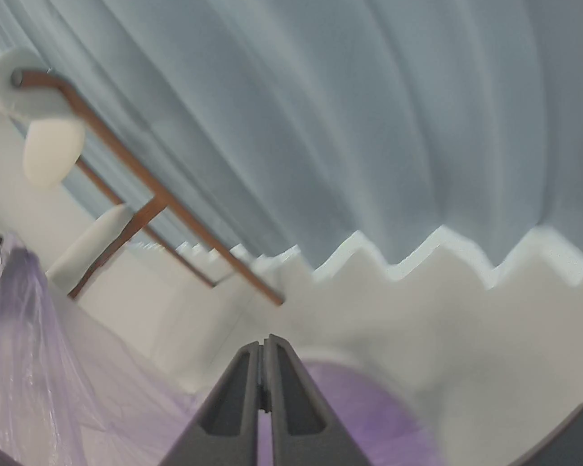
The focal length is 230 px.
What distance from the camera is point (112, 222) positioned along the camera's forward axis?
0.353 metres

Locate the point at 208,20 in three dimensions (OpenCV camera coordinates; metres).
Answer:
(-0.128, -0.352, 0.283)

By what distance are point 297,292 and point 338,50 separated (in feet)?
1.791

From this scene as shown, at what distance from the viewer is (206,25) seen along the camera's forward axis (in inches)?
11.29

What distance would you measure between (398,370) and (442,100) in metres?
0.422

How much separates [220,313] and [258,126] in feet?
1.993

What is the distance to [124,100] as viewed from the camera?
41.7 cm

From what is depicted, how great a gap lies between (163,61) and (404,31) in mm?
367

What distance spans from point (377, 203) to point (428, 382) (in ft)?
1.043

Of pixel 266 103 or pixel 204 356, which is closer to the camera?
pixel 266 103

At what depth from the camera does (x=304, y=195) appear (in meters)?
0.492

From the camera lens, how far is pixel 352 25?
0.732 ft

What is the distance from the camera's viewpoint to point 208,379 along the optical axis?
54.8 cm

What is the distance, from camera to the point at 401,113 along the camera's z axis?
297 mm

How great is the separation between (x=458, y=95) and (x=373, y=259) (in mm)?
406

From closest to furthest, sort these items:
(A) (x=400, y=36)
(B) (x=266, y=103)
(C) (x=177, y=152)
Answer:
(A) (x=400, y=36)
(B) (x=266, y=103)
(C) (x=177, y=152)

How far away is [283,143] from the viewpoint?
422 mm

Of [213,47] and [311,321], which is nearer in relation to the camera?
[213,47]

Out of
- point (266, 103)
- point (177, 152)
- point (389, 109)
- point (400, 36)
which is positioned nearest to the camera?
point (400, 36)

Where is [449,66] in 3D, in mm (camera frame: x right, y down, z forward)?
(182, -182, 200)

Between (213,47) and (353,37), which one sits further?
(213,47)

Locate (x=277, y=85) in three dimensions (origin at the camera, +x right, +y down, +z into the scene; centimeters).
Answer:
(-1.9, -25.6, 36.2)

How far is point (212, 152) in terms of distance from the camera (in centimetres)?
49.6
